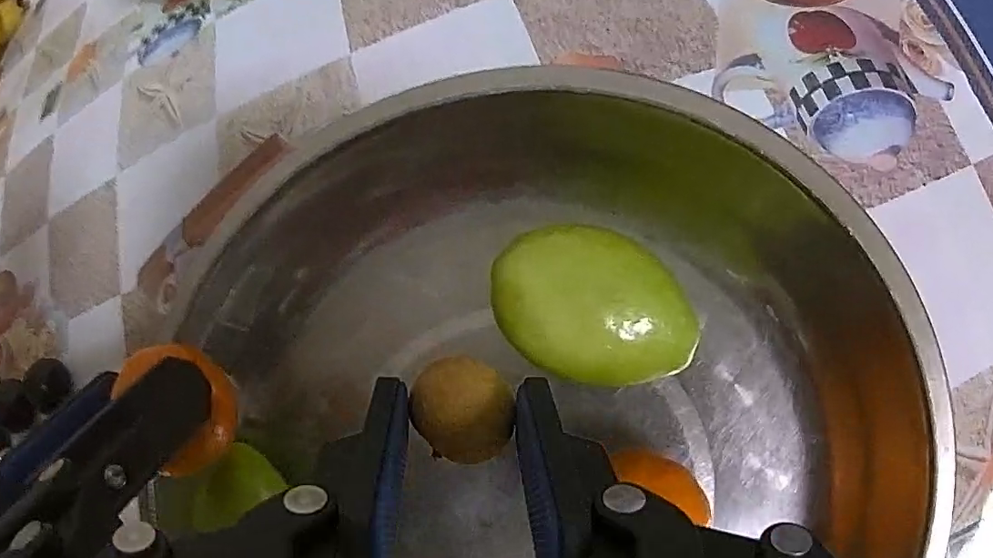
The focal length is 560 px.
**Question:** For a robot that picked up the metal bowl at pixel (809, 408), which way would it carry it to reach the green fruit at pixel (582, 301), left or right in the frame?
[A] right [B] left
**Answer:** [B] left

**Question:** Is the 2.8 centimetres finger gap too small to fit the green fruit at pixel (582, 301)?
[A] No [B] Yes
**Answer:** [B] Yes

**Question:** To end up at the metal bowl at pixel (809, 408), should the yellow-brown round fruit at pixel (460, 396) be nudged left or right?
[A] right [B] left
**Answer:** [A] right

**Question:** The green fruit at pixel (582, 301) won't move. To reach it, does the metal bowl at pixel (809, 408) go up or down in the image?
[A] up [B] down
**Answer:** [A] up

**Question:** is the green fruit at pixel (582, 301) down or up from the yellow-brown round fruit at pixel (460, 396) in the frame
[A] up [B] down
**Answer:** [A] up

